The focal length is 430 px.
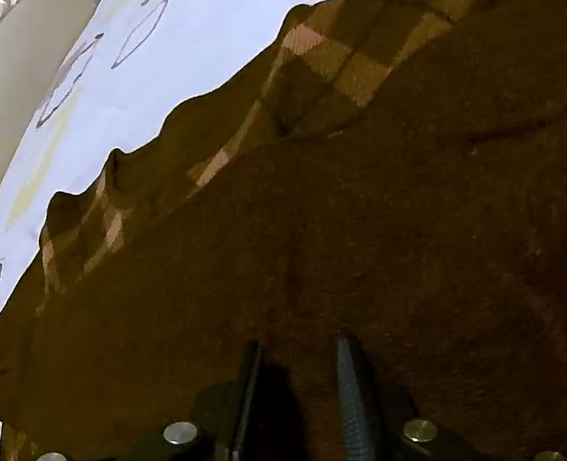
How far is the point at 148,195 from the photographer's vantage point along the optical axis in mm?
225

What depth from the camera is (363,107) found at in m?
0.14

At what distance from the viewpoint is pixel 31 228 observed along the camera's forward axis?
0.47 meters

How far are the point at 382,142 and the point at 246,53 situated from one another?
152 mm

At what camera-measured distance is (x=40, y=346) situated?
0.870 feet

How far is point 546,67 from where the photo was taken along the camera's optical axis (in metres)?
0.09

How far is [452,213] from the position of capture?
9.8 cm

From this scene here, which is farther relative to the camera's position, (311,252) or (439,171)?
(311,252)

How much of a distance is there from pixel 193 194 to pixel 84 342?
0.11 meters

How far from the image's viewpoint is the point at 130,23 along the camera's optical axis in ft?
2.01

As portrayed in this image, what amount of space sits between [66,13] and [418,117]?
144.1 cm

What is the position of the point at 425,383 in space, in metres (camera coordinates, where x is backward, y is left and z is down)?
(-0.089, -0.032, 0.034)

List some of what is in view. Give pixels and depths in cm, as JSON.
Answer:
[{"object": "dark brown knit sweater", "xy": [441, 227], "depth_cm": 9.9}]

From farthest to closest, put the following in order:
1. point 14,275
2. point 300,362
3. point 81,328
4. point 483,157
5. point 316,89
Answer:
point 14,275 > point 81,328 > point 316,89 > point 300,362 > point 483,157

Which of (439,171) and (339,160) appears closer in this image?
(439,171)

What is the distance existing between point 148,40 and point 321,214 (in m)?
0.42

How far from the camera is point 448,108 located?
0.10 metres

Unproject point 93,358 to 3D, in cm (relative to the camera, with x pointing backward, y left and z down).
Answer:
(-19.4, 9.6, 6.3)
